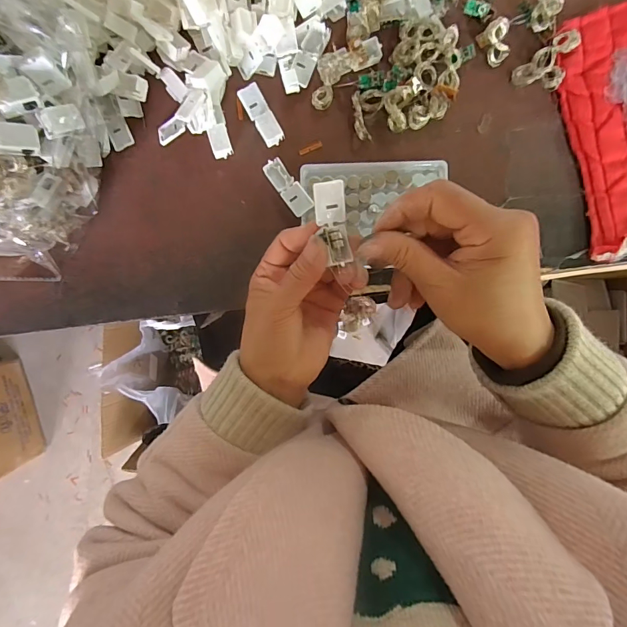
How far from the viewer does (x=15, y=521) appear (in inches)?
43.16

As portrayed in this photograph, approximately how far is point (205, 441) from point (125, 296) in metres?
0.154

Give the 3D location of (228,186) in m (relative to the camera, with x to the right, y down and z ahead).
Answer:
(-0.079, -0.118, 0.356)

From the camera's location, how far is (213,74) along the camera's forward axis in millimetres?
316

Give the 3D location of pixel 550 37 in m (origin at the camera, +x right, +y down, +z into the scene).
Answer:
(0.205, -0.241, 0.348)

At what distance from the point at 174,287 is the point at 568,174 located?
368mm

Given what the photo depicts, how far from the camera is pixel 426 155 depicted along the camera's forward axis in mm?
360

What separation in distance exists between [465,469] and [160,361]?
84.8 cm

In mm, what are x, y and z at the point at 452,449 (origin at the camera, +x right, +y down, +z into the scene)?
(79, 78, 234)

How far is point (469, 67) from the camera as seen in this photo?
0.358 metres

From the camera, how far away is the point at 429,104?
345mm

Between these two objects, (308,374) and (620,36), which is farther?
(620,36)

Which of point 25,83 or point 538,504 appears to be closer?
point 538,504

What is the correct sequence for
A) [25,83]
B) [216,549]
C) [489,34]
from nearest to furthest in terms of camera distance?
[216,549]
[25,83]
[489,34]

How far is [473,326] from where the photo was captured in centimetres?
23.5

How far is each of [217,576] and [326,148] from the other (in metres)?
0.332

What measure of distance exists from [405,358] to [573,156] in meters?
0.239

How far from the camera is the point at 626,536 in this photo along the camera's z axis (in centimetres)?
19.9

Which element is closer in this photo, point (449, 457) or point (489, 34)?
point (449, 457)

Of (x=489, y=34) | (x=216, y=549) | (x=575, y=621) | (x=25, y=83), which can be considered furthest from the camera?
(x=489, y=34)

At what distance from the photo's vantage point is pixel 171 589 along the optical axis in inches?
8.05

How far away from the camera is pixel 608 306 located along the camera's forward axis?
1005 millimetres

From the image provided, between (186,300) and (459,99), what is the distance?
1.008 feet
